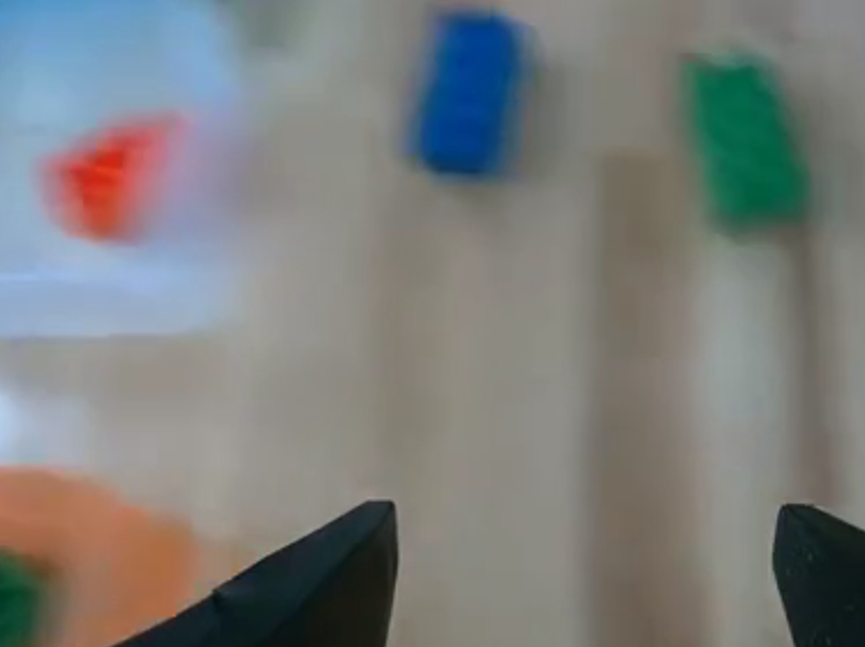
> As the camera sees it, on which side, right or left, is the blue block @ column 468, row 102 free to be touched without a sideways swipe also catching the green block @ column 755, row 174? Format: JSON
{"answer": "left"}
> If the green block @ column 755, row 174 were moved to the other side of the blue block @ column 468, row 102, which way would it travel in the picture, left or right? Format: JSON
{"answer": "left"}
